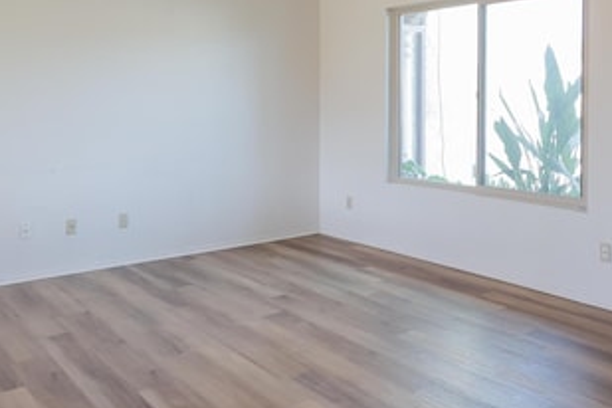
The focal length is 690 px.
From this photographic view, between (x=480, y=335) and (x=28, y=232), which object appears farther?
(x=28, y=232)

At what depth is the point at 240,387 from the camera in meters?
3.06

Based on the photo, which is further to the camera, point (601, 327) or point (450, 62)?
point (450, 62)

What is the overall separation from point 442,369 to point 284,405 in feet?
2.75

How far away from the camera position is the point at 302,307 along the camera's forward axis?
168 inches

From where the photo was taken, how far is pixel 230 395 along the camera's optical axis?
2.98 m

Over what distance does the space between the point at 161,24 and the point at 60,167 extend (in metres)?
1.40

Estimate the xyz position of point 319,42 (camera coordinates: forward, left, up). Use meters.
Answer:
(6.58, -0.13, 1.50)

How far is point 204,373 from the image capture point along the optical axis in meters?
3.23

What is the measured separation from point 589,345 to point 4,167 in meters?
3.99

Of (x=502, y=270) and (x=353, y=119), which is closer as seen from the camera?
(x=502, y=270)

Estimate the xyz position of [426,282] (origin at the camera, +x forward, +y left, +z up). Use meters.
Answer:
(4.87, -0.86, -0.56)

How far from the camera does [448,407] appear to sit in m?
2.83

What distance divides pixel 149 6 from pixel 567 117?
324 cm

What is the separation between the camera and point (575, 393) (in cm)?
294

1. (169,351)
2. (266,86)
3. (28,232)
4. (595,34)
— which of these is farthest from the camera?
(266,86)

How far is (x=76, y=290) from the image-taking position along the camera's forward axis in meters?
4.75

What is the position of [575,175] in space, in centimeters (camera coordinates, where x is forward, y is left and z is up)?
(449, -176, 18)

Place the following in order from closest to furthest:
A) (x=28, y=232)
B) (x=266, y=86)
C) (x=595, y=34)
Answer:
(x=595, y=34), (x=28, y=232), (x=266, y=86)

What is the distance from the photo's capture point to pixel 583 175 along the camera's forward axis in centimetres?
437

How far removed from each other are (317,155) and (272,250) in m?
1.17

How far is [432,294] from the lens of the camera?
14.9 feet

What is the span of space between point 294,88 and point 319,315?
9.51 ft
